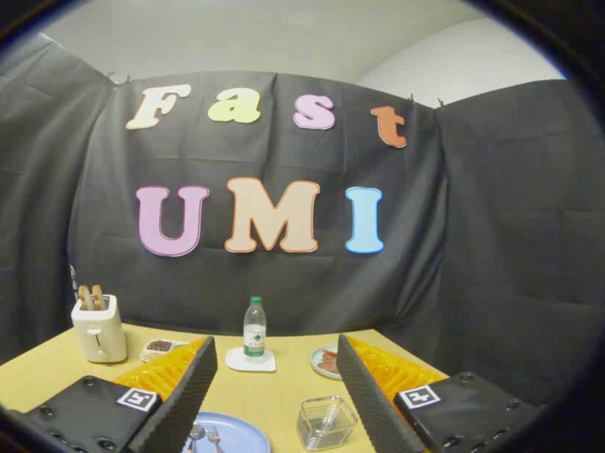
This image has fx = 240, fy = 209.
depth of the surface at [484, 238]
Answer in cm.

About 75.9 centimetres.

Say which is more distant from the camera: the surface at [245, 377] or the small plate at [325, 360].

The small plate at [325, 360].

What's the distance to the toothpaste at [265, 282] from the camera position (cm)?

No toothpaste in this image.

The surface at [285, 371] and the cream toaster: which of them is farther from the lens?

The surface at [285, 371].

